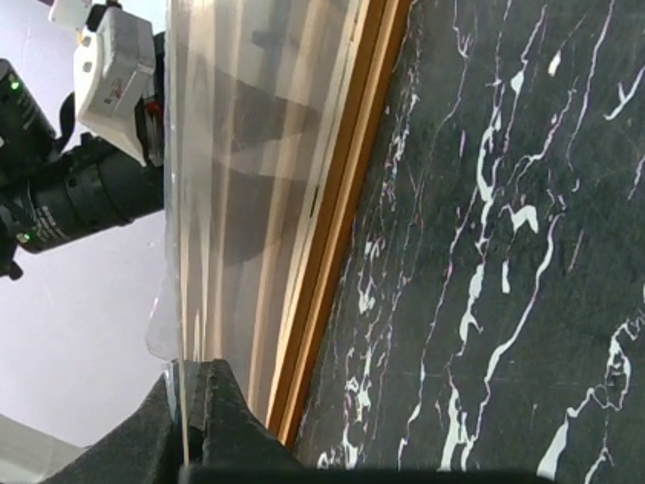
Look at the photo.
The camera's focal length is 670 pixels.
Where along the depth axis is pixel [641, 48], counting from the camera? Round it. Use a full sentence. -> Looking through the camera, pixel [641, 48] is about 18 centimetres away.
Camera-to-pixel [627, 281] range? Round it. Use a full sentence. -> Pixel [627, 281] appears at a camera distance of 17 centimetres.
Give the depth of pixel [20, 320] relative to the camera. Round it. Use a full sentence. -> The z-distance from the camera to pixel [20, 320] is 96 centimetres.
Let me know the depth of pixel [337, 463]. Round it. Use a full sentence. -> Along the camera's viewing axis, pixel [337, 463] is 37 centimetres out.
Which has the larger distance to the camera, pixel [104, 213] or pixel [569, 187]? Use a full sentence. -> When pixel [104, 213] and pixel [569, 187] are compared by camera distance, the farther is pixel [104, 213].
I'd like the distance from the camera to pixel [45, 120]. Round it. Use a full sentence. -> The range from the camera to pixel [45, 120] is 39 centimetres.
